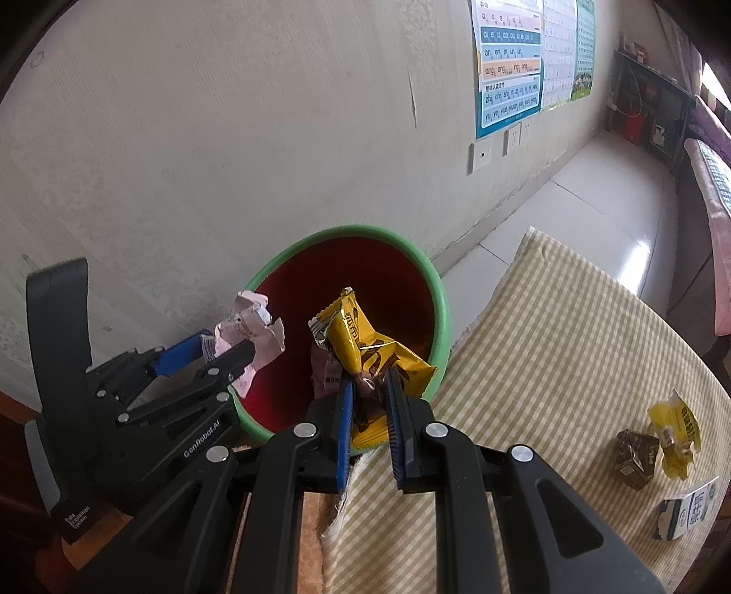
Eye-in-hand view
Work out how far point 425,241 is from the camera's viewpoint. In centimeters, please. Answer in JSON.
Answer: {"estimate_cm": 67.5}
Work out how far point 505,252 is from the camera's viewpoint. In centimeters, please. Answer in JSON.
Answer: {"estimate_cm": 83.0}
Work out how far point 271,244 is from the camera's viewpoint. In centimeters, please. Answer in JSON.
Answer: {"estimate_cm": 40.4}
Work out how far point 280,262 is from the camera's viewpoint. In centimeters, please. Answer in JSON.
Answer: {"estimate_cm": 33.1}
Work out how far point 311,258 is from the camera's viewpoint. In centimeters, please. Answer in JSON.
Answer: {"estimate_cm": 34.1}
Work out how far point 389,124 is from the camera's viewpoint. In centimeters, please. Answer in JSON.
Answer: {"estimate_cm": 38.2}
